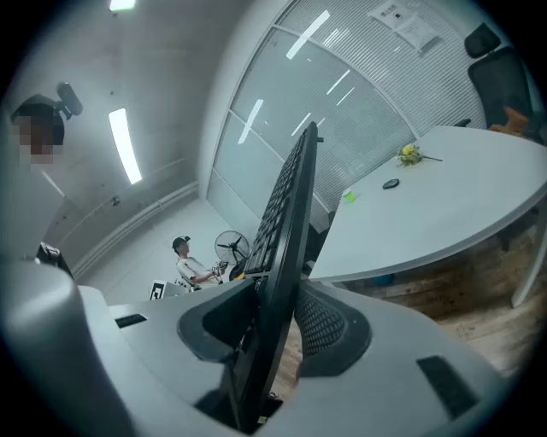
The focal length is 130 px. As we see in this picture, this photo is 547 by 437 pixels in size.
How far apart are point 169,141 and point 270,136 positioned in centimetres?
204.4

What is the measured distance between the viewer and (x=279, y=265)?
0.099 m

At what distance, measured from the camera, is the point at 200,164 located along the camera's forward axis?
1716 mm

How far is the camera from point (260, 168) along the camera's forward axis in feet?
3.997

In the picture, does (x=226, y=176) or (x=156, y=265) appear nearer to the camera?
(x=226, y=176)

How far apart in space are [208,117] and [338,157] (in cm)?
132.3

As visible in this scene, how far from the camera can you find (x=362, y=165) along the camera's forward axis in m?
0.697

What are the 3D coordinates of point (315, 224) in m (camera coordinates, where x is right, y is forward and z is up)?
(0.450, 1.330, -0.073)

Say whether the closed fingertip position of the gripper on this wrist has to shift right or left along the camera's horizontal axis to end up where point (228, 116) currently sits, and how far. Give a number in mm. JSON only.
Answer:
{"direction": "left", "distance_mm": 395}

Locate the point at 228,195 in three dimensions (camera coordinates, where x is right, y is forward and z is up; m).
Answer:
(-0.660, 1.831, 0.328)

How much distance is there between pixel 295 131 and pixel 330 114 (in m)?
0.269

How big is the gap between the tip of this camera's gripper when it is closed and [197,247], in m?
2.728

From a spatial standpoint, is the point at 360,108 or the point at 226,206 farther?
the point at 226,206

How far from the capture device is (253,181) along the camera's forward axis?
1.396 m

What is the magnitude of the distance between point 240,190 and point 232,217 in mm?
826

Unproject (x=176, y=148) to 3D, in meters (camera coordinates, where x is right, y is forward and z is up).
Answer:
(-1.676, 1.770, 1.184)

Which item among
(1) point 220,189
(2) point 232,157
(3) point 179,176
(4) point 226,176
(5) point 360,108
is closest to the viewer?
(5) point 360,108

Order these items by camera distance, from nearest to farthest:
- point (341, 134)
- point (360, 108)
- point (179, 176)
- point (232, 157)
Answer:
point (360, 108), point (341, 134), point (232, 157), point (179, 176)

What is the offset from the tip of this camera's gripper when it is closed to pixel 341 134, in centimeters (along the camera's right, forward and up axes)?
(41.7, 54.1, 55.3)

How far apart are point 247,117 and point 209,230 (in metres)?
2.218

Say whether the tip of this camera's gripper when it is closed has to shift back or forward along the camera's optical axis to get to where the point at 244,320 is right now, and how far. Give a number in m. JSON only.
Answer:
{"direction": "back", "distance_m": 0.019}

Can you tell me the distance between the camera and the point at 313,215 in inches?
49.90

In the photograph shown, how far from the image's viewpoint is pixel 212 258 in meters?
2.325

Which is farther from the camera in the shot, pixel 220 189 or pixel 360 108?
pixel 220 189

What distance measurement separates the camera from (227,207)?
213.5 cm

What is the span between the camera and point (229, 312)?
7.1cm

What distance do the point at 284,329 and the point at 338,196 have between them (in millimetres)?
1062
